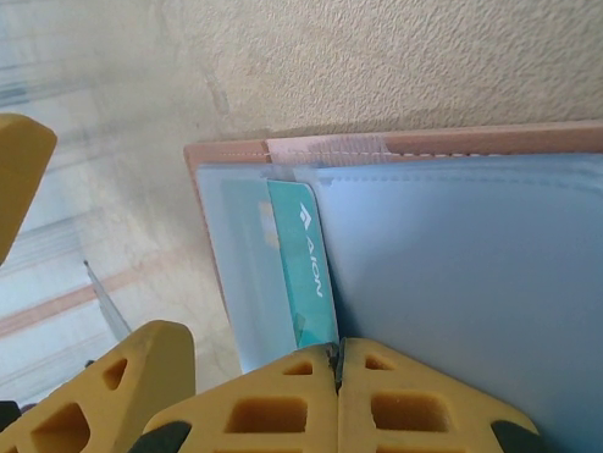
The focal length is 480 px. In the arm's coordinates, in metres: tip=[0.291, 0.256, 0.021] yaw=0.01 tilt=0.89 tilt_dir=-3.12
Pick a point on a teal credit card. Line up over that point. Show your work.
Teal credit card: at (302, 249)
Where the gripper would land: (386, 337)
Gap right in the picture ≈ -0.019 m
Gap up in the picture ≈ 0.015 m
Picture right, in the arm's axes = (cos(yaw), sin(yaw)) = (cos(0.01), sin(0.01)) = (1.000, 0.010)
Picture up, in the arm's axes = (-sin(yaw), cos(yaw)) = (-0.010, 1.000)
Move = gap right × picture right + gap up × picture up = -0.019 × (1.000, 0.010) + 0.015 × (-0.010, 1.000) = (-0.019, 0.015) m
New position = tip + move = (0.291, 0.256) + (-0.019, 0.015) = (0.272, 0.271) m
Length of the move = √((-0.019)² + 0.015²) = 0.024 m
Lined up before moving (within 0.02 m)? 0.024 ≥ 0.02, so no
